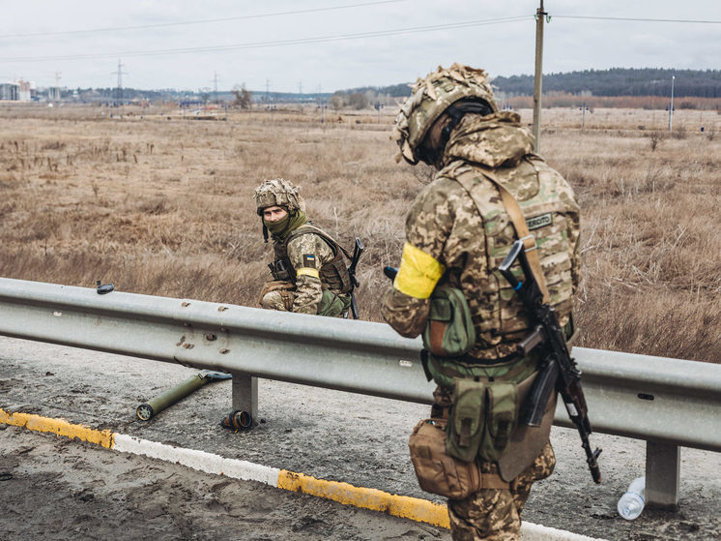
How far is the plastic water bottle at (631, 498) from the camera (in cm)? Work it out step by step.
Opposite edges: (645, 478), (618, 514)
True span ≈ 19.0 cm
Span in the image = √((645 − 618)² + (514 − 478)²) = 45 px
Focal length ≈ 800 px
Depth = focal length × true span / span in the image = 800 × 19.0 / 45 = 337.8 cm
